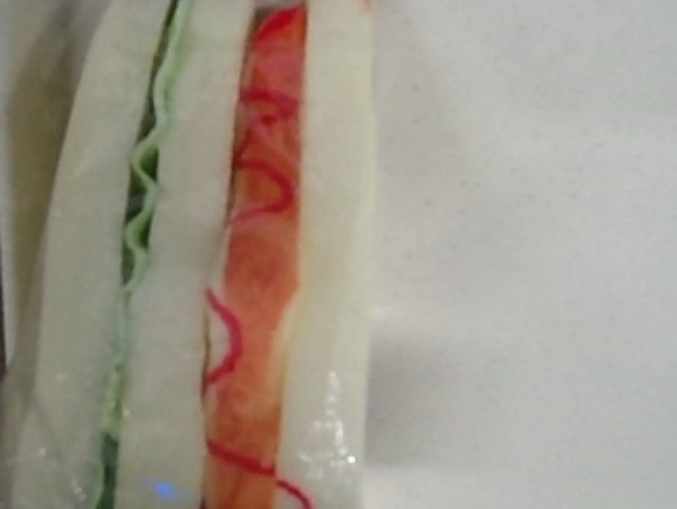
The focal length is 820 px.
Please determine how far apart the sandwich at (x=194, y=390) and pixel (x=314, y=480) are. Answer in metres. 0.022 metres.
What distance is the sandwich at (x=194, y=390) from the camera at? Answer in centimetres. 12.1 centimetres.
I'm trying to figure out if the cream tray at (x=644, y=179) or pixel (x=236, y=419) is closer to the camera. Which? Pixel (x=236, y=419).
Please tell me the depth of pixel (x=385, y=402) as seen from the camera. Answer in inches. 7.4 inches.
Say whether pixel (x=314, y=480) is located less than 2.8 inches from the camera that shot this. Nope.
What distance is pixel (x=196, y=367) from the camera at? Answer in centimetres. 12.2 centimetres.
